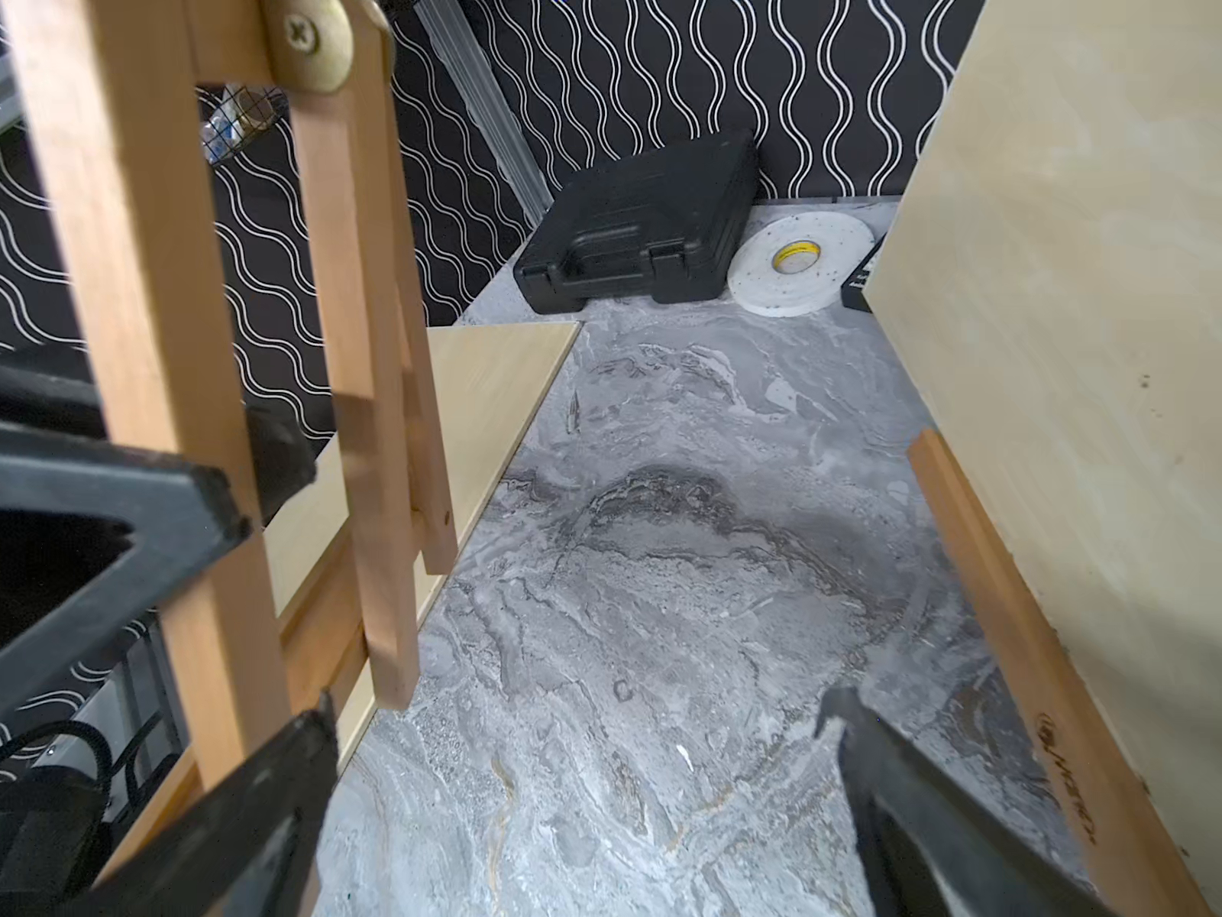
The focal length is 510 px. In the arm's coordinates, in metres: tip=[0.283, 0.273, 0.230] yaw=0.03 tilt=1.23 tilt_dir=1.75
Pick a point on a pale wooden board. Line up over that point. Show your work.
Pale wooden board: pixel (1109, 288)
Where the gripper would land: (777, 870)
Error right in the image ≈ 0.169 m
Error up in the image ≈ 0.134 m
Image right, in the arm's axes = (cos(yaw), sin(yaw)) = (cos(0.03), sin(0.03)) = (1.000, 0.030)
Image up, in the arm's axes = (-sin(yaw), cos(yaw)) = (-0.030, 1.000)
Move = error right · image right + error up · image up = 0.169 · (1.000, 0.030) + 0.134 · (-0.030, 1.000) = (0.165, 0.139) m
New position = tip + move = (0.283, 0.273) + (0.165, 0.139) = (0.448, 0.412) m
Distance to move = √(0.165² + 0.139²) = 0.216 m
Lined up before the move (within 0.02 m)? 0.216 ≥ 0.02, so no
